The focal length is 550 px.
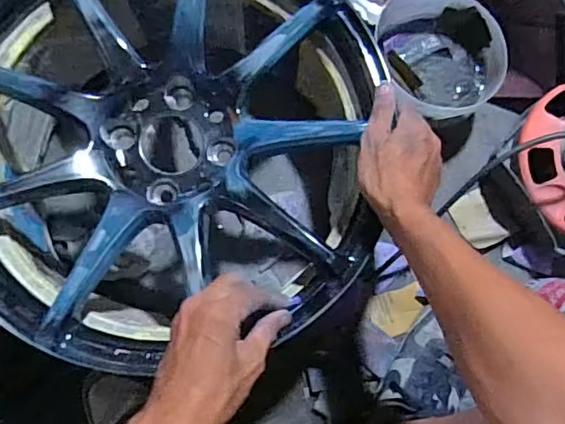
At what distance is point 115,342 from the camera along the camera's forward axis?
49.9 cm

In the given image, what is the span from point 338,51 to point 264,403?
41.1 centimetres

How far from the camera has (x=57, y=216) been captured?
69.2 cm

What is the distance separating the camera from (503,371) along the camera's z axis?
0.324 metres

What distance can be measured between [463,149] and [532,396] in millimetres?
472

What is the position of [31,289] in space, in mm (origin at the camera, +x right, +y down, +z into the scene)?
(-228, 72, 516)

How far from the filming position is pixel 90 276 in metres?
0.494

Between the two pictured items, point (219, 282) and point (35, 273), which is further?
point (35, 273)

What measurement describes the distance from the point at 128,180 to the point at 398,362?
0.371m

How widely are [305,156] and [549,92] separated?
307 millimetres

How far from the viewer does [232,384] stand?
389 mm

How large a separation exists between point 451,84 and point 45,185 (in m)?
0.481

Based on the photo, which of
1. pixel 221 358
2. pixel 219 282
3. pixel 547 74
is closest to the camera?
pixel 221 358

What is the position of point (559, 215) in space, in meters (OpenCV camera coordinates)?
(0.326, 0.005, 0.628)

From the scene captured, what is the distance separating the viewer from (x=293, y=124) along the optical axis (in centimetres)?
52.3

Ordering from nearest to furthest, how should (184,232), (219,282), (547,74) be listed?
(219,282) → (184,232) → (547,74)

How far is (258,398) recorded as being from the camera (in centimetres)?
65.3

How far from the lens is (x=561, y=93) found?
25.78 inches

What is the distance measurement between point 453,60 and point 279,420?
1.634ft

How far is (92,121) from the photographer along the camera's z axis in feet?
1.743

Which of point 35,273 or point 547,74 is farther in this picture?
point 547,74

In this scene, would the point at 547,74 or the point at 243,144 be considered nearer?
the point at 243,144

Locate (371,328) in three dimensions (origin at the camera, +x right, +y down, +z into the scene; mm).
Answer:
(110, 145, 664)
